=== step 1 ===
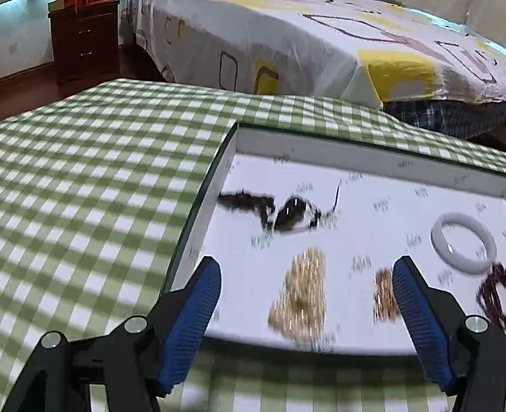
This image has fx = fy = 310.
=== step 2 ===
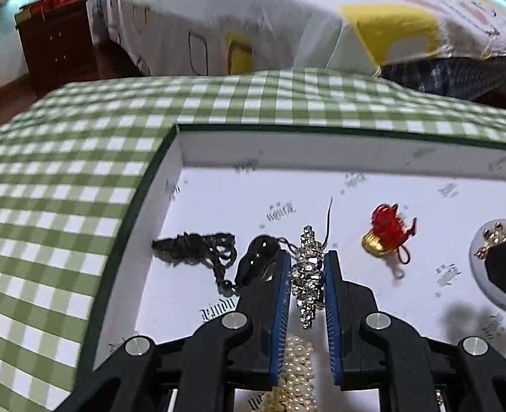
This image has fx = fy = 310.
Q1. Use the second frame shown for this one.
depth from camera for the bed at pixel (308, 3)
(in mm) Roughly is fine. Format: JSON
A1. {"estimate_mm": 349}

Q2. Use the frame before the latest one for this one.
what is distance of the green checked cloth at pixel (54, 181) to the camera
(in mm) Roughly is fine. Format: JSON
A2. {"estimate_mm": 266}

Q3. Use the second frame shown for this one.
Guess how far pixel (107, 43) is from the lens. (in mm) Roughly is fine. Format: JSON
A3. {"estimate_mm": 1797}

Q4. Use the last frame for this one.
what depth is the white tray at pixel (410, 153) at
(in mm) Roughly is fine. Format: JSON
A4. {"estimate_mm": 197}

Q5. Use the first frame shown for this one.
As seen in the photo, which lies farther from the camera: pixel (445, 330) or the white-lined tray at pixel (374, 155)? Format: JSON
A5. {"estimate": "white-lined tray at pixel (374, 155)"}

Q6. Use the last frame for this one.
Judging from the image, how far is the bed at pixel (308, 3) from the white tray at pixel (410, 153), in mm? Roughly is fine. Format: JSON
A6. {"estimate_mm": 281}

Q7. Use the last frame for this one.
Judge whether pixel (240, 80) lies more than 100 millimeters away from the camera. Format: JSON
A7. {"estimate": true}

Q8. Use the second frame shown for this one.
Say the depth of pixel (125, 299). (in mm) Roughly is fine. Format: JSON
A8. {"estimate_mm": 139}

